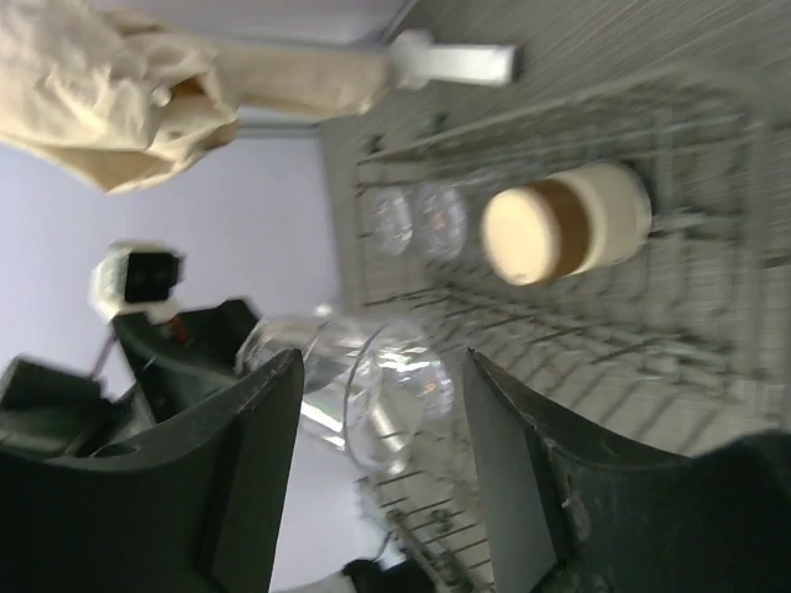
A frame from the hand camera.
Operator: Does the tan-brown opaque cup measure more than 4 inches in width?
Robot: no
Operator: Is it left or right that the tan-brown opaque cup needs to move in order to be horizontally centred in the image?
Robot: left
Operator: If we moved the rack at pixel 663,346 instead of the camera, which way sideways would it need to go to be horizontally centred in the photo?
Robot: left
Operator: Using the rack at pixel 663,346 as the anchor, which vertical direction in the image is the tan-brown opaque cup? Answer up or down.
Robot: up
